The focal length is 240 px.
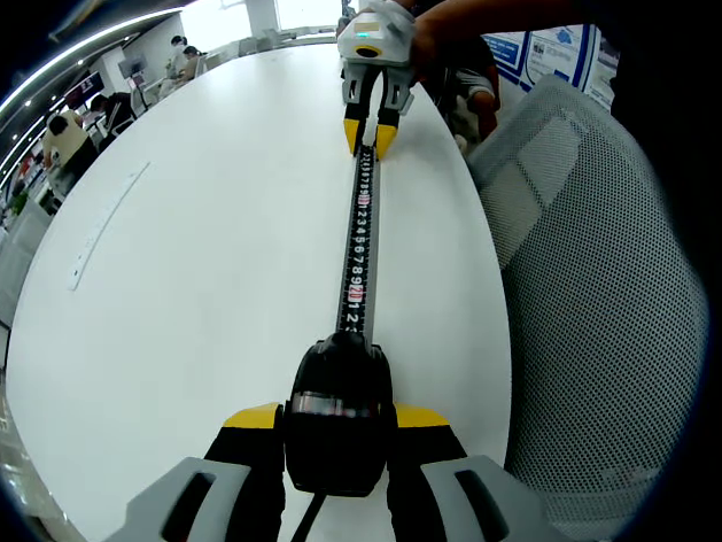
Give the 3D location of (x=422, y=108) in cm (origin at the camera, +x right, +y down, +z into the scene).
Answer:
(12.9, -33.1, 40.4)

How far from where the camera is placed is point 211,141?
34.2 centimetres

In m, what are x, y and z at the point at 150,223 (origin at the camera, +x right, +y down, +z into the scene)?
(-0.293, -0.074, 0.244)

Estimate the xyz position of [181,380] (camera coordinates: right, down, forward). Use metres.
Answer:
(-0.155, 0.093, 0.154)

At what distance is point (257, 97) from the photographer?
45.6 cm

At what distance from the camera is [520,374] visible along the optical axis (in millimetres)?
182

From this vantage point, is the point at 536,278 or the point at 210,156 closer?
the point at 536,278

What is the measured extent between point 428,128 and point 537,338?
1.164 feet

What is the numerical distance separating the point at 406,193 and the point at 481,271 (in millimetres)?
118

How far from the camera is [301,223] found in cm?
23.6

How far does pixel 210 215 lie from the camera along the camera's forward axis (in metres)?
0.245

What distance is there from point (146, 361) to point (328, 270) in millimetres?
208

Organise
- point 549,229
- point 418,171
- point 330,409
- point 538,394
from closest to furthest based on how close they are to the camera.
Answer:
point 330,409 < point 538,394 < point 549,229 < point 418,171

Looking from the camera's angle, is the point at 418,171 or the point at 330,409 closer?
the point at 330,409

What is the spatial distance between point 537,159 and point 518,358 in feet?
0.744

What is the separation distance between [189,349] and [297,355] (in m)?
0.103

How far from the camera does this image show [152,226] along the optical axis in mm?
241

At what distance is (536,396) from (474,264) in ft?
0.465

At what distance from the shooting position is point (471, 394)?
16.1 cm

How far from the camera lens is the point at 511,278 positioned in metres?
0.232

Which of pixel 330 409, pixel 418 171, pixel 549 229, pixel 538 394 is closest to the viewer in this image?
pixel 330 409

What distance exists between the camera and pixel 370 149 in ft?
0.979

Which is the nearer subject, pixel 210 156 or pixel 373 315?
pixel 373 315
